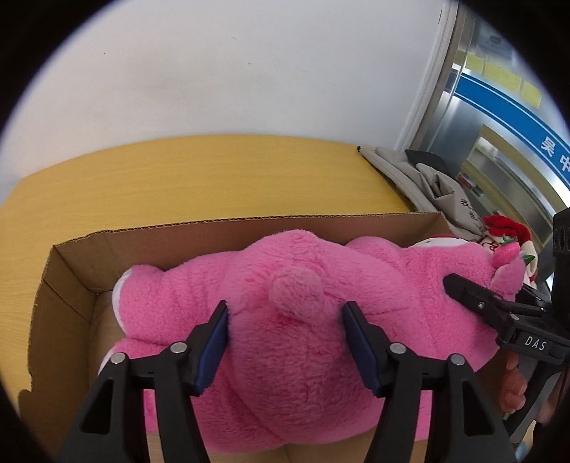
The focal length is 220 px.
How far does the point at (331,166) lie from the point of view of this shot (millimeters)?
From the viewpoint of this photo, the point at (331,166) is 464 millimeters away.
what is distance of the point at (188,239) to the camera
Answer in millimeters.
The distance from the camera to the point at (188,239) is 155 millimeters.
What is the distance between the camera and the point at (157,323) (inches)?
The depth of the point at (157,323) is 4.9 inches.
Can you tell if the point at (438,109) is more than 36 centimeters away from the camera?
yes
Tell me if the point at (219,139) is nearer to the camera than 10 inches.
no
